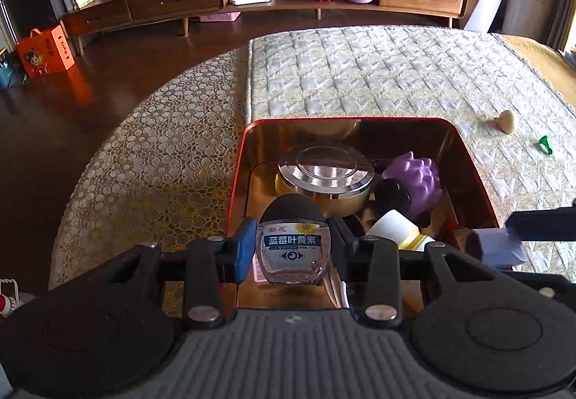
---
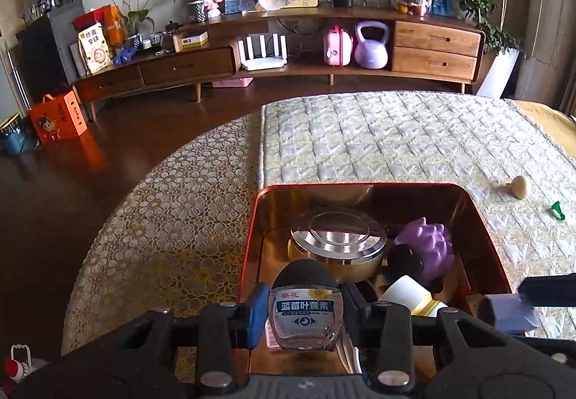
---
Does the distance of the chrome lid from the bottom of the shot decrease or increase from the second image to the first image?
Increase.

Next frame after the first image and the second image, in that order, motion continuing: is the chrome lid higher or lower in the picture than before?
Lower.

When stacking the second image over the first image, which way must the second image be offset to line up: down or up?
Up.

